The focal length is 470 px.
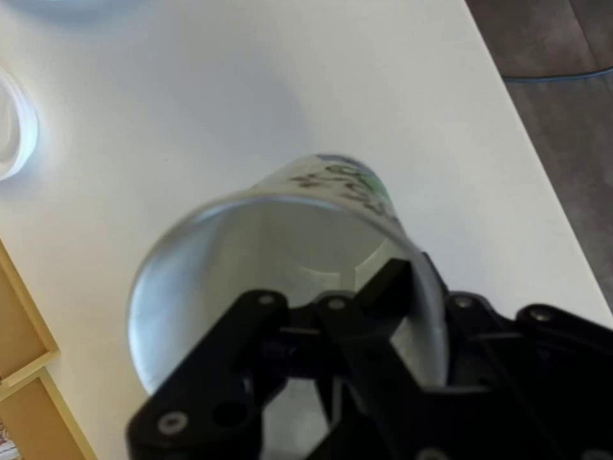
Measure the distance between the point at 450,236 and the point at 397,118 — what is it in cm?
7.7

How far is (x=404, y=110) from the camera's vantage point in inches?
10.56

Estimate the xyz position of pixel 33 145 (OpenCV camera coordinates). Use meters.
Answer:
(-0.201, -0.062, 0.350)

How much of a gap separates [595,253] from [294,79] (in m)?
1.01

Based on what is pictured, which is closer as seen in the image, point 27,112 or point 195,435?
point 195,435

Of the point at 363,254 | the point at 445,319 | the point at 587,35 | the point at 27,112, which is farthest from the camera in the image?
the point at 587,35

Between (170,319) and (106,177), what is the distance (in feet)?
0.71

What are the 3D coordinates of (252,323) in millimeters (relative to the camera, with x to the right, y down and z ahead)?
(-13, 23, 114)

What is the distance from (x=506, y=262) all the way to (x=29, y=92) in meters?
0.35

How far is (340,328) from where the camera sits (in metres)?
0.11

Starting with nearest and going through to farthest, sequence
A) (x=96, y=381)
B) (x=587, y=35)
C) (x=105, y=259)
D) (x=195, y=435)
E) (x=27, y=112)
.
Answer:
(x=195, y=435) → (x=27, y=112) → (x=105, y=259) → (x=96, y=381) → (x=587, y=35)

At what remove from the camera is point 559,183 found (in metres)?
1.02

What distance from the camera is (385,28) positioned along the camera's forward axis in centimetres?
26.0

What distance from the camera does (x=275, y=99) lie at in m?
0.29

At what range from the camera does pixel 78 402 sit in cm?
42.2

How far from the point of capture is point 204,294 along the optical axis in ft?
0.60

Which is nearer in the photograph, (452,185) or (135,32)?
(452,185)

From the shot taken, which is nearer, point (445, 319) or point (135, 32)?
point (445, 319)

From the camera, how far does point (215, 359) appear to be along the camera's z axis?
10.2 cm

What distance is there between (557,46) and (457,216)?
89.0cm

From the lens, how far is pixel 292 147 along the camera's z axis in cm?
29.6

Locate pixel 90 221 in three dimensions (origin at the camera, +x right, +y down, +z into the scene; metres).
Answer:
(-0.167, -0.007, 0.365)

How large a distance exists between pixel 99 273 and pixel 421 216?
0.839 feet
